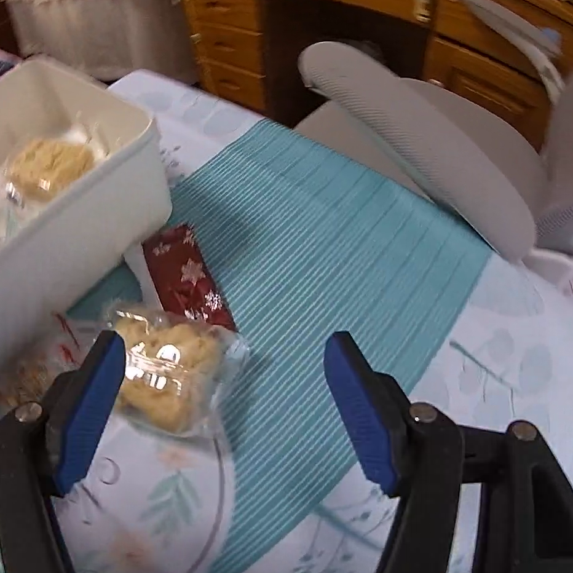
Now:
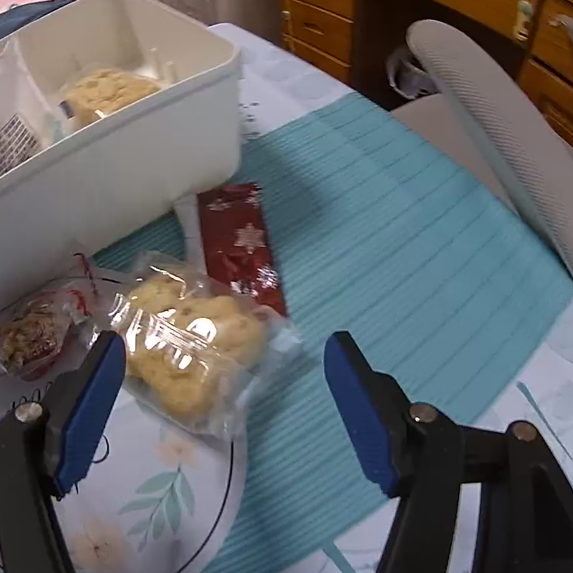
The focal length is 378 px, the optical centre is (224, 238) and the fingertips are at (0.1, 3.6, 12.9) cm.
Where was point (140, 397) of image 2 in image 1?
[133, 419]
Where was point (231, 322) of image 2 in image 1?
[191, 344]
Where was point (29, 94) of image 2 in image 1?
out of view
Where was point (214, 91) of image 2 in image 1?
[140, 158]
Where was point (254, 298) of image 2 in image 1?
[205, 320]
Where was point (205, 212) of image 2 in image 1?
[151, 257]
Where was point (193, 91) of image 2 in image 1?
[122, 161]
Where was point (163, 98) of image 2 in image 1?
[97, 174]
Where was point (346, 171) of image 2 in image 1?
[265, 194]
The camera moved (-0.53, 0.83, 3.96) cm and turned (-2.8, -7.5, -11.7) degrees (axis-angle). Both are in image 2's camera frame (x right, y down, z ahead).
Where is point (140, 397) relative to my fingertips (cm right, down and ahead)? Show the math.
Same point in image 1: (133, 419)
Lens distortion: too large to triangulate
Depth by eye ≈ 16.9 cm
Right of the camera ≈ -4.1 cm
Down from the camera ≈ 7.7 cm
Offset = (right, down, depth) - fingertips = (-4.1, 7.7, 16.9) - (0.1, 3.6, 12.9) = (-4.2, 4.1, 4.0) cm
Between the fingers? no
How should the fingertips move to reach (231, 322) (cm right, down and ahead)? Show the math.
Same point in image 1: (191, 344)
Lens distortion: small
Without the rotation = (191, 344) rotated by (2.8, 7.5, 11.7) degrees = (222, 320)
Parallax in x = 222 - 231 = -9 px, too small to triangulate
Depth by eye ≈ 16.2 cm
Right of the camera = (x - centre x) · depth / focal length = (231 - 224) · 16.2 / 378 = 0.3 cm
Down from the camera = (y - centre y) · depth / focal length = (322 - 238) · 16.2 / 378 = 3.6 cm
Offset = (right, down, depth) - fingertips = (0.3, 3.6, 16.2) - (0.1, 3.6, 12.9) = (0.2, 0.0, 3.3) cm
Between the fingers? no
